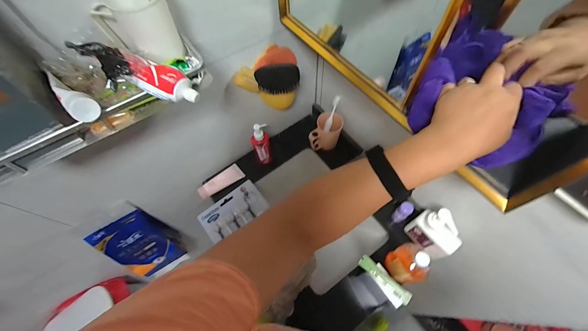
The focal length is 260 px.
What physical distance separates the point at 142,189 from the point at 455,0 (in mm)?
816

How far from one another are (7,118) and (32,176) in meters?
0.292

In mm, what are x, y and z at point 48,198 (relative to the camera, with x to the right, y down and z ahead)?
(-554, 74, 592)

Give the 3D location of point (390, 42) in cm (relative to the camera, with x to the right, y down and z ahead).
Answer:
(30.7, -39.1, 83.8)

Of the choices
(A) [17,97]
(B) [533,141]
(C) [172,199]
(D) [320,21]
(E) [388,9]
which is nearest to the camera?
(A) [17,97]

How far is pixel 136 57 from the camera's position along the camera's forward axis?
1.232 ft

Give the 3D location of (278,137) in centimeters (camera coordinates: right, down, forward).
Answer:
(-5.5, -9.9, 94.4)

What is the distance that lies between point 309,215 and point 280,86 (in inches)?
15.18

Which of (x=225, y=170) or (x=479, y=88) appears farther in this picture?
(x=225, y=170)

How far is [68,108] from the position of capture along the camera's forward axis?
1.105ft

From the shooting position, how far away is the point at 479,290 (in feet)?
3.091

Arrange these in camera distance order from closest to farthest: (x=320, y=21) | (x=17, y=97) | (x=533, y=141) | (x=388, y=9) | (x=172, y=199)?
(x=17, y=97)
(x=533, y=141)
(x=320, y=21)
(x=388, y=9)
(x=172, y=199)

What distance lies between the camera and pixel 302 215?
341mm

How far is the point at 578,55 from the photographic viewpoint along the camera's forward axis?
1.125 feet

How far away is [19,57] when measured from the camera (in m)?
0.350

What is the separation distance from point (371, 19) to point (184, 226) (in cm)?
90.6

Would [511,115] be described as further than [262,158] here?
No

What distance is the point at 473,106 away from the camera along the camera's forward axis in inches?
12.47

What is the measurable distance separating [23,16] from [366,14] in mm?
746

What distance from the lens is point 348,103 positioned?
2.614ft

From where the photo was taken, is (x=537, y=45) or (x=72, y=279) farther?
(x=72, y=279)

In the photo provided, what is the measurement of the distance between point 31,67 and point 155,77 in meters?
0.189

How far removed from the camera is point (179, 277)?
232 mm
